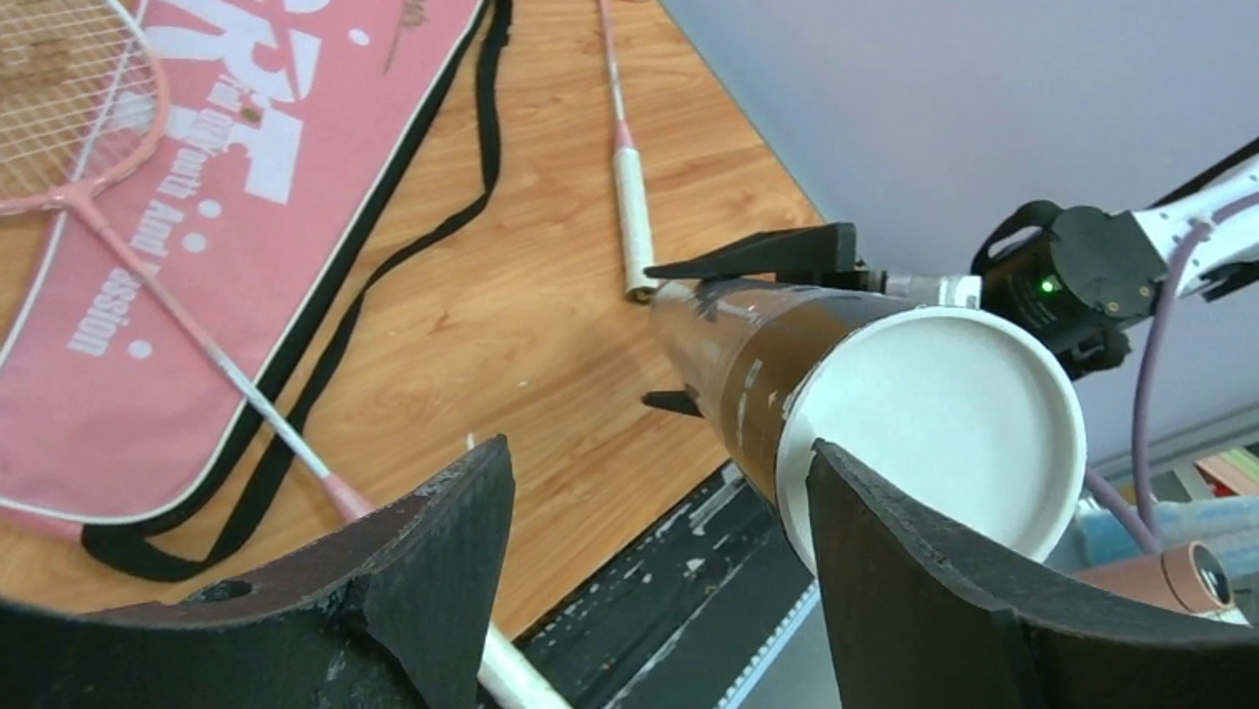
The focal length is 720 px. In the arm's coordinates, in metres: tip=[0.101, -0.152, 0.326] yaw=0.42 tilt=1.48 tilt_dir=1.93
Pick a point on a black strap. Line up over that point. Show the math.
Black strap: at (122, 550)
Spot straight below the gripper: (352, 678)
Gap right in the image: about -0.119 m
Gap up in the image: about 0.045 m
Image right, in the arm's axes = (cos(yaw), sin(yaw)) = (cos(0.42), sin(0.42)) = (0.913, 0.408)
Image up, in the arm's axes = (-sin(yaw), cos(yaw)) = (-0.408, 0.913)
Move = gap right * image right + gap up * image up = -0.119 * (0.913, 0.408) + 0.045 * (-0.408, 0.913) = (-0.127, -0.007) m
New position = tip + move = (0.101, -0.152) + (-0.127, -0.007) = (-0.026, -0.159) m
Distance to move = sqrt((-0.127)^2 + (-0.007)^2) = 0.127 m
Lined up to begin with (within 0.02 m)? 0.127 >= 0.02, so no
